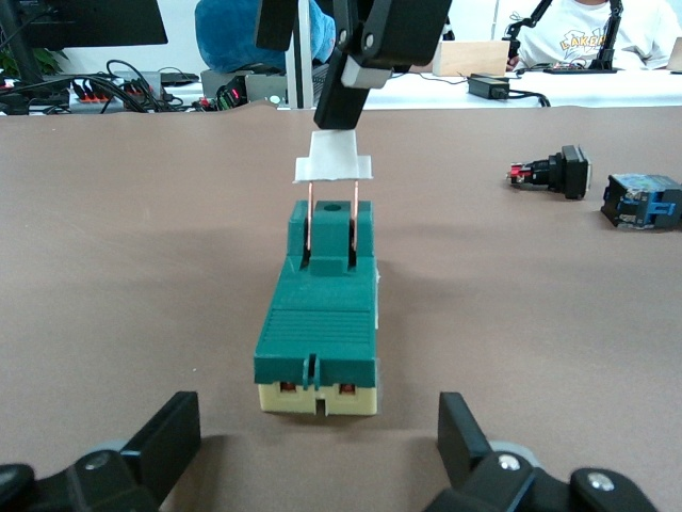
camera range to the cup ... no cup visible
depth to the load switch ... 16 cm
distance camera to pixel column 226, row 282 ... 24 cm
which nearer pixel column 411, row 45 or pixel column 437, row 485 ... pixel column 437, row 485
